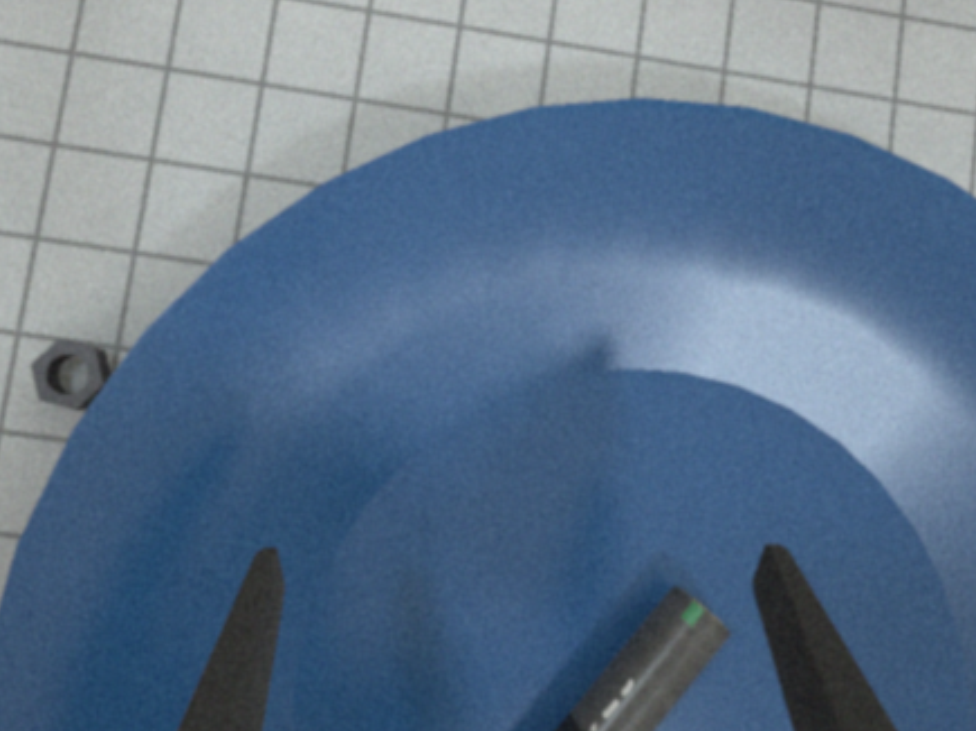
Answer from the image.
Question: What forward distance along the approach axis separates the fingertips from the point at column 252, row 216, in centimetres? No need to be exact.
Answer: 8

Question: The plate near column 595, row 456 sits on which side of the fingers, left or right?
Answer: right

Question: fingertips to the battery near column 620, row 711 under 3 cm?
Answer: No

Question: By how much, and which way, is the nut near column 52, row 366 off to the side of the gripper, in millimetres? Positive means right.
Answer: -92

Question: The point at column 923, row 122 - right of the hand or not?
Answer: Yes

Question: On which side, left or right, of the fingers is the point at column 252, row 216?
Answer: left

